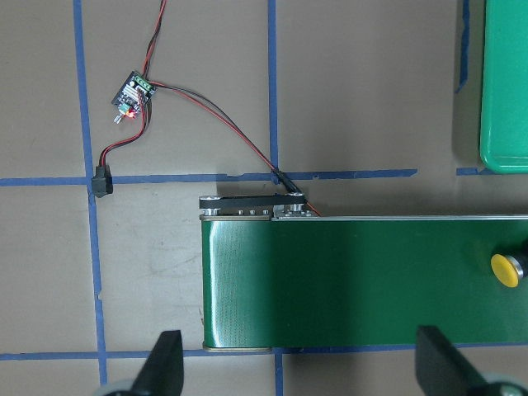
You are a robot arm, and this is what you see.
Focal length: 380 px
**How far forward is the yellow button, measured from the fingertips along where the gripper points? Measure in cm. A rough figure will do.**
26

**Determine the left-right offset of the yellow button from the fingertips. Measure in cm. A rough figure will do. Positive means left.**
-25

